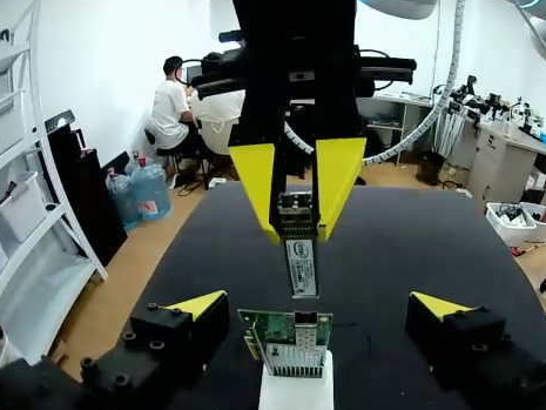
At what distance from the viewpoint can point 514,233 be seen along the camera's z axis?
43.15 inches

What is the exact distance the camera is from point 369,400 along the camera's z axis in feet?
0.642

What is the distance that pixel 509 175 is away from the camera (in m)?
1.181

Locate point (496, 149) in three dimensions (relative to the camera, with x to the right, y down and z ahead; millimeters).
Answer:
(1569, -412, 1198)

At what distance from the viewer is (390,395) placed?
19.5 cm

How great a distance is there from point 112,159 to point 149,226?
2.549 ft

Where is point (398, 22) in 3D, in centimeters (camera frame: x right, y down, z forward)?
(125.0, -200.6, 188.0)

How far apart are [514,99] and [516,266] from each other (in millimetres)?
3081

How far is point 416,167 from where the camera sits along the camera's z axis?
231.6cm

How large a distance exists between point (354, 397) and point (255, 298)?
192mm

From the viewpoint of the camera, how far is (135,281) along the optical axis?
131.5 cm

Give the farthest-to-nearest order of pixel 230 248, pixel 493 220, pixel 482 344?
1. pixel 493 220
2. pixel 230 248
3. pixel 482 344

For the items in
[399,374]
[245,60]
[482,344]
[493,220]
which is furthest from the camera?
[493,220]

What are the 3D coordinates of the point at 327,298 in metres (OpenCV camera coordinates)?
(0.073, 0.134, 0.327)

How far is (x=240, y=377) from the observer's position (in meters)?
0.240

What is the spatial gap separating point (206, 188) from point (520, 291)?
2268 millimetres

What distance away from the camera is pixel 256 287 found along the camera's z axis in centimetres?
35.7

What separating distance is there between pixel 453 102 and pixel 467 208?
1886 mm

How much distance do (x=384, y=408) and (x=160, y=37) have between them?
10.437 feet

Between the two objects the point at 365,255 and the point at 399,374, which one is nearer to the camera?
the point at 399,374

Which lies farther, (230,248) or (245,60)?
(230,248)

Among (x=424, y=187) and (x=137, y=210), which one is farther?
(x=424, y=187)

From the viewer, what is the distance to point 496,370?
3.2 cm
